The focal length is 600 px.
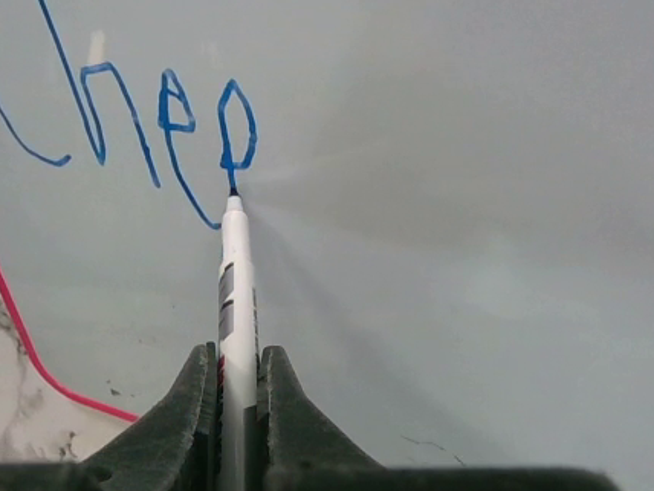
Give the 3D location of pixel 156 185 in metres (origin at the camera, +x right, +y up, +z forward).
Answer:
(-0.061, 0.021, 0.212)

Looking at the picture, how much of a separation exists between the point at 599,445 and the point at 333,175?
124 millimetres

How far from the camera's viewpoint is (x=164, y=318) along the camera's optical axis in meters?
0.246

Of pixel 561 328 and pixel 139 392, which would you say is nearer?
pixel 561 328

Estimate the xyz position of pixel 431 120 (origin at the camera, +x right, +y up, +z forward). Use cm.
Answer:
(2.8, 3.4, 16.7)

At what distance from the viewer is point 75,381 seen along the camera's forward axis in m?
0.298

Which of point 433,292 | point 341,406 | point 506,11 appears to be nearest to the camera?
point 506,11

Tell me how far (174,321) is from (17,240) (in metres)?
0.080

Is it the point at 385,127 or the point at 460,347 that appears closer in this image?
the point at 385,127

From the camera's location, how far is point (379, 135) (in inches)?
6.88

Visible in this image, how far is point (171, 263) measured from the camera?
0.755 feet

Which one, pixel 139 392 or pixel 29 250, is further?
pixel 139 392

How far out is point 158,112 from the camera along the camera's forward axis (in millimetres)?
195

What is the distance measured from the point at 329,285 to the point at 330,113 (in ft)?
0.201

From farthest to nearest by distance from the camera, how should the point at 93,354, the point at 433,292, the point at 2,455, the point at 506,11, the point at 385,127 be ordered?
the point at 2,455 > the point at 93,354 > the point at 433,292 > the point at 385,127 > the point at 506,11

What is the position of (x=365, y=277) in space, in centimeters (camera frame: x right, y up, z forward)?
(1.3, -1.1, 20.2)

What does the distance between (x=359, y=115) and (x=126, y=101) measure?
8.0 centimetres

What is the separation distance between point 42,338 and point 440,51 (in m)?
0.236

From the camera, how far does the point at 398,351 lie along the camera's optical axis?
0.699 ft

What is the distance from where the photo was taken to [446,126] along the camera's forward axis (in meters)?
0.167

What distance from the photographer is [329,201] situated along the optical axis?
7.55 inches

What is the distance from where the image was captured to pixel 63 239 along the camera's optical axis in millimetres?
240

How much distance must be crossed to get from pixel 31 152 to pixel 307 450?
185 mm
